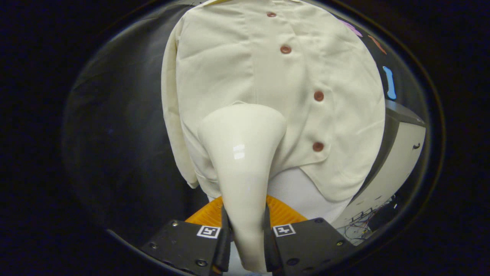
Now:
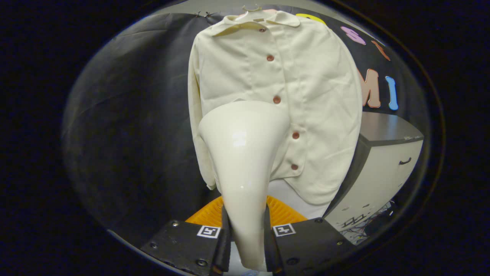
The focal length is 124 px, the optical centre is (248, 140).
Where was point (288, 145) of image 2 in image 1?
[309, 110]
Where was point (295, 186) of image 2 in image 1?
[316, 177]
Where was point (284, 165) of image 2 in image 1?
[302, 145]
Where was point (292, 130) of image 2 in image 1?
[313, 89]
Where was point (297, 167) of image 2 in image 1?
[322, 147]
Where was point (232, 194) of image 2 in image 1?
moved
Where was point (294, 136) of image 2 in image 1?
[316, 97]
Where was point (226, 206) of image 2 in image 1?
on the gripper
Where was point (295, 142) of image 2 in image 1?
[319, 106]
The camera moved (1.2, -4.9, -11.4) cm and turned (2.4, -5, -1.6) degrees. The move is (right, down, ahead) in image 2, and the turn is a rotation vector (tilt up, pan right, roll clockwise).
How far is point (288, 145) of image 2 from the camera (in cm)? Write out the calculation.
Match in image 1: (309, 110)
Lens distortion: too large to triangulate
Estimated depth ≈ 25.7 cm
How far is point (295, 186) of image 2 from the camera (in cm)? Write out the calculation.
Match in image 1: (316, 177)
Lens distortion: too large to triangulate
Estimated depth ≈ 29.1 cm
